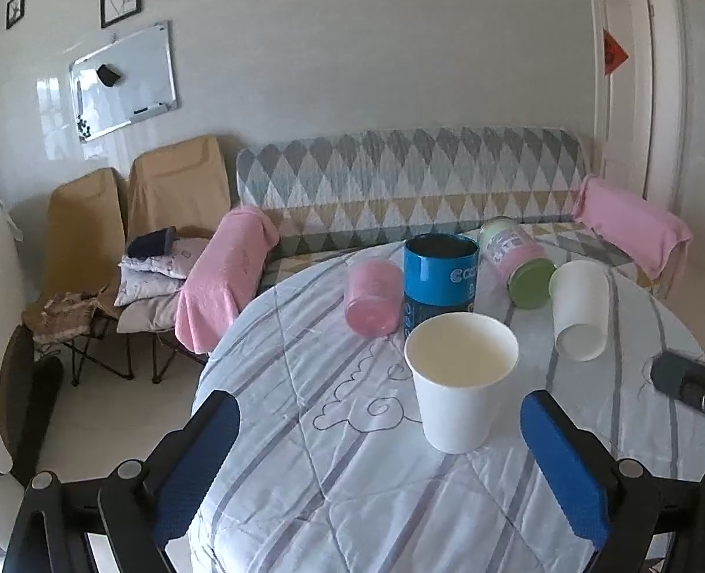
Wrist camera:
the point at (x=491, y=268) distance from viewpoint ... 44.8 cm
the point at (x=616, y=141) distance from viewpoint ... 199.3 cm
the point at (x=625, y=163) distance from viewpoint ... 203.4 cm
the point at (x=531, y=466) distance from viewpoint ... 20.8 cm
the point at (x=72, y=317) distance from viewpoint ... 114.9 cm
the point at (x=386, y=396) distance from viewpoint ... 29.1 cm
